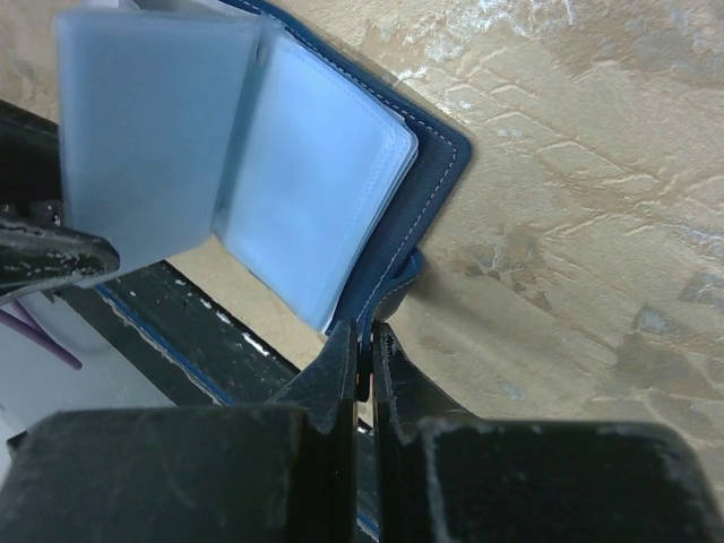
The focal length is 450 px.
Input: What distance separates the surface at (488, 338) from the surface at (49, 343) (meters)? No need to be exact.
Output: Around 0.39 m, point to point.
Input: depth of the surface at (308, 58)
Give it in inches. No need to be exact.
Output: Roughly 5 in from the viewpoint.
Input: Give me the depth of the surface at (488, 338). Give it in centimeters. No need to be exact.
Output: 16 cm or so.
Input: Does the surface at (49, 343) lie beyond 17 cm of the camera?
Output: yes
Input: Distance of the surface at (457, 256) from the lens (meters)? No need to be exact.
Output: It's 0.15 m away.
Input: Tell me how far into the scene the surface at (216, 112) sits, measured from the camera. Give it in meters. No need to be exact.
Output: Around 0.15 m.
